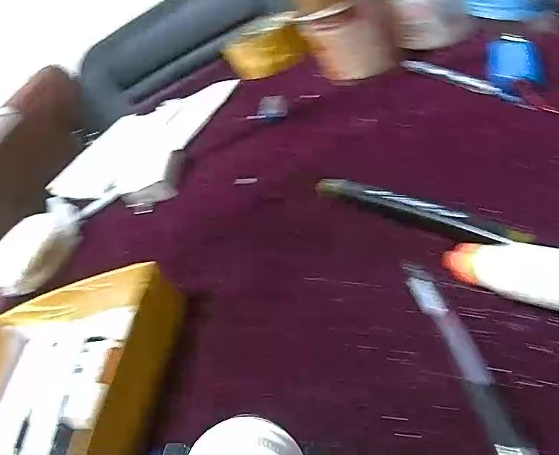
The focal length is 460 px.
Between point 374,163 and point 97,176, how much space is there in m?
0.437

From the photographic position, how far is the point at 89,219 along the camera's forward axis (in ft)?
1.832

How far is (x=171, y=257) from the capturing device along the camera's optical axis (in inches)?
15.17

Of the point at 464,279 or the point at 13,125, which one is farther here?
the point at 13,125

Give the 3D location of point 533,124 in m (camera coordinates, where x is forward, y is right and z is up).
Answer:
(0.289, 0.178, 0.083)

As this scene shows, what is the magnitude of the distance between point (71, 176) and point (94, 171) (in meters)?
0.065

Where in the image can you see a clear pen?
(470,375)

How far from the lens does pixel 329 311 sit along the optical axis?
0.259 metres

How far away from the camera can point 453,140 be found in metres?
0.315

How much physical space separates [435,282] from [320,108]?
0.840 feet

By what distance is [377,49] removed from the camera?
0.423 metres

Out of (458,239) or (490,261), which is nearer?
(490,261)

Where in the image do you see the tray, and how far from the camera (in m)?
(118, 293), 0.344 m

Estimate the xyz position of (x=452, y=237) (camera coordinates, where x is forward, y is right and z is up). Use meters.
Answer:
(0.250, 0.097, -0.002)

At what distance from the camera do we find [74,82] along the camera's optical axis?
182.8cm

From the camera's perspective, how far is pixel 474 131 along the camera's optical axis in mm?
311

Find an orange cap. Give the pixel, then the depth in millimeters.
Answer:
(460, 263), 218 millimeters

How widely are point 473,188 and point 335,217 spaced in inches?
3.77

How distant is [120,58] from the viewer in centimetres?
158.5
